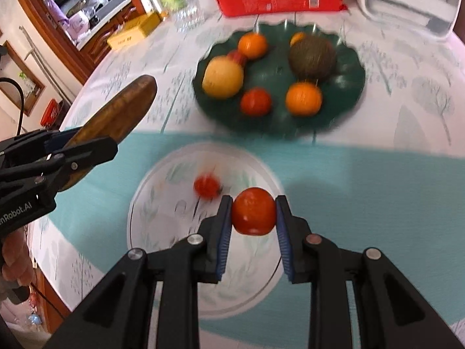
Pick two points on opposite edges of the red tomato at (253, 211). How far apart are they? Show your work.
Physical size ≈ 2.8 cm
Opposite edges: (253, 187), (253, 235)
Size in the image = 235 − 187 = 48 px
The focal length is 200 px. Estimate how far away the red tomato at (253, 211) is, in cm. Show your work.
Depth = focal length × physical size ÷ size in the image = 200 × 2.8 ÷ 48 = 11.7 cm
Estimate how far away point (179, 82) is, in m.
0.313
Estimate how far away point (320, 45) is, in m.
0.207
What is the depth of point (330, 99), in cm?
22.5
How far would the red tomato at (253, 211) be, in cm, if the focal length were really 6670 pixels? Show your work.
Depth = focal length × physical size ÷ size in the image = 6670 × 2.8 ÷ 48 = 389.1 cm
